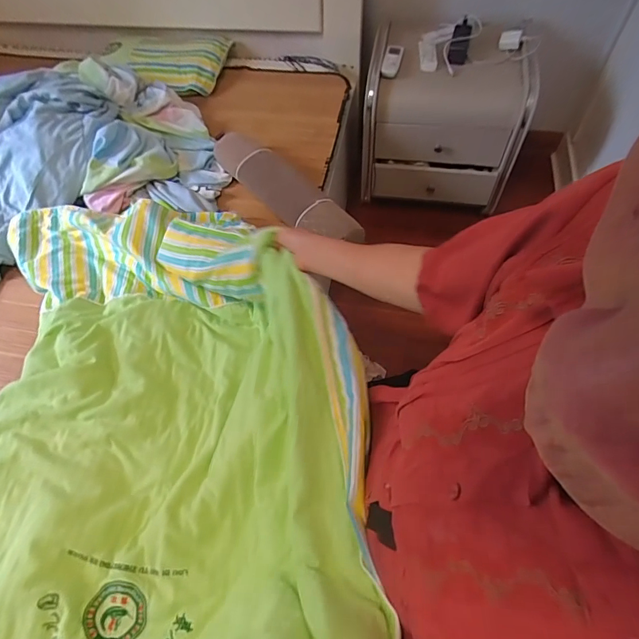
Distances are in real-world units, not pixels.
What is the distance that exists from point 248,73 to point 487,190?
922 mm

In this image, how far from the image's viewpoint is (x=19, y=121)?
104.7 centimetres

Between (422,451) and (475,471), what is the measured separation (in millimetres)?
55

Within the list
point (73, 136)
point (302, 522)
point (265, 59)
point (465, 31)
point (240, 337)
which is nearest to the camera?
point (302, 522)

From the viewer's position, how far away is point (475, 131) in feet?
4.269

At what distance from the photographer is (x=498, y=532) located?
10.97 inches

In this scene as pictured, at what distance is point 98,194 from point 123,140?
0.155 metres

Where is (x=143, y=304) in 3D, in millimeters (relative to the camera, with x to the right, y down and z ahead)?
(-350, -29, 820)

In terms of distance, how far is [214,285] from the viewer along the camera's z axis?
787mm

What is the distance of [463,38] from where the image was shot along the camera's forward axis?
123.6 centimetres

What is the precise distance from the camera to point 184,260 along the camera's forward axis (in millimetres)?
787

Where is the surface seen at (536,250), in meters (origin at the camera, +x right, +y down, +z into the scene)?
(0.151, -0.048, 0.285)

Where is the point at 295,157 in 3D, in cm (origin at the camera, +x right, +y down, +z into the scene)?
(-6.7, -44.4, 112.9)

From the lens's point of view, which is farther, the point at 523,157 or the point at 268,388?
the point at 523,157

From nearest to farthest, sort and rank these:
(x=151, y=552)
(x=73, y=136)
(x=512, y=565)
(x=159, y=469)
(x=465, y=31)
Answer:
1. (x=512, y=565)
2. (x=151, y=552)
3. (x=159, y=469)
4. (x=73, y=136)
5. (x=465, y=31)

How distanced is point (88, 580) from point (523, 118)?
1451mm

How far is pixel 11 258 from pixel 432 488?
1081 mm

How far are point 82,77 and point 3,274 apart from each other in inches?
27.03

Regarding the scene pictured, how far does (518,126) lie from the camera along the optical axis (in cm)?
121.4

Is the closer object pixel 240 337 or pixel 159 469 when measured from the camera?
pixel 159 469

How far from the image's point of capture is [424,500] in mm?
342

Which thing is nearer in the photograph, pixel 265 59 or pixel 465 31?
pixel 465 31

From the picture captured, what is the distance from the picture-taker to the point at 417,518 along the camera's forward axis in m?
0.344
